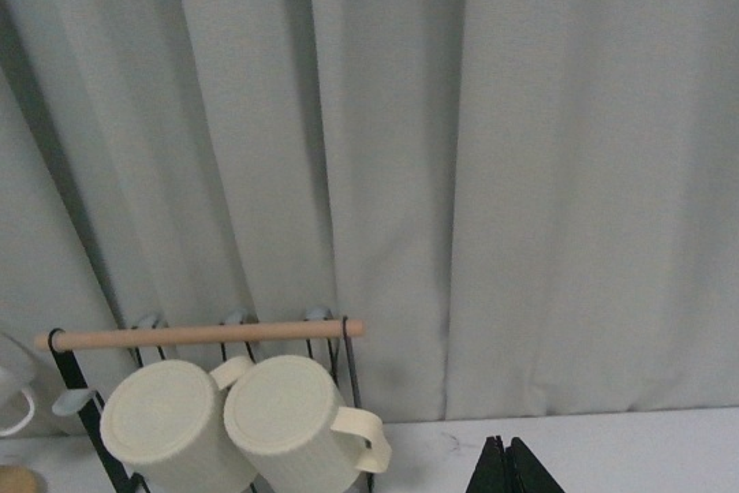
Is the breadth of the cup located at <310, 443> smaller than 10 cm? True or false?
true
